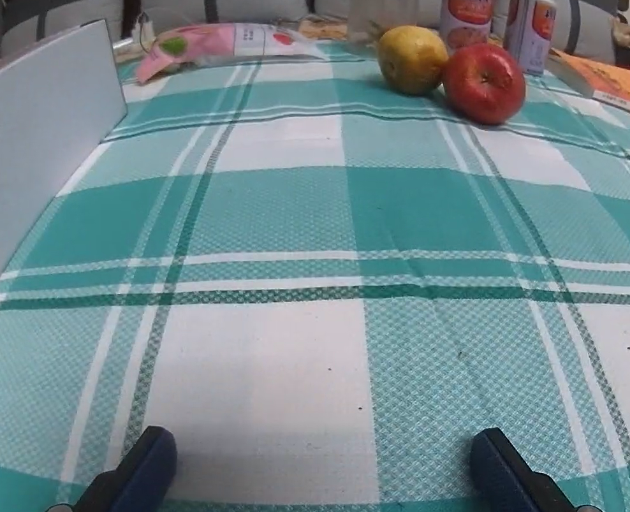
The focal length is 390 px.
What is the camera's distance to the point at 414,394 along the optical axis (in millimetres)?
119

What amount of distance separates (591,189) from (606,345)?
144mm

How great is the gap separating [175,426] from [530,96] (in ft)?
1.440

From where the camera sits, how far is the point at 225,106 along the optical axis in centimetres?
31.3

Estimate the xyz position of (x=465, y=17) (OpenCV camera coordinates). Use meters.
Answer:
(0.177, -0.299, 0.392)

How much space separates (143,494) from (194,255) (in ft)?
0.365

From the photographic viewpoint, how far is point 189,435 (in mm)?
111

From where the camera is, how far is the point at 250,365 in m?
0.130

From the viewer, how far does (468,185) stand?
0.211 m

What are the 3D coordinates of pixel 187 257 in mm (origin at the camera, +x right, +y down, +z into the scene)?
(-57, 0, 172)

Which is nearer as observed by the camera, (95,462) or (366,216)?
(95,462)

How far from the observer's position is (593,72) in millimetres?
436

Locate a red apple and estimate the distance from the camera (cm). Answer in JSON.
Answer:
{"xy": [484, 83], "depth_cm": 26.2}

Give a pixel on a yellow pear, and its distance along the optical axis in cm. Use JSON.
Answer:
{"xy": [412, 59], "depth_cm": 28.8}

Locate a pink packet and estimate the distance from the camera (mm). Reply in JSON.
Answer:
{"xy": [222, 43], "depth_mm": 401}

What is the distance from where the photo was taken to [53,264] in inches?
6.88

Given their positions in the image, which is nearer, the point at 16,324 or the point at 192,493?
the point at 192,493

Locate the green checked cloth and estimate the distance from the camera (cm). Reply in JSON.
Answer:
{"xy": [388, 235], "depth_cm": 17.8}

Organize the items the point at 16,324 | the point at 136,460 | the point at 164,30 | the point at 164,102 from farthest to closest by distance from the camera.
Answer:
the point at 164,30 → the point at 164,102 → the point at 16,324 → the point at 136,460

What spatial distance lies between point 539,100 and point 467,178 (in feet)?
0.795

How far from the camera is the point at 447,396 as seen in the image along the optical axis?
11.7 cm
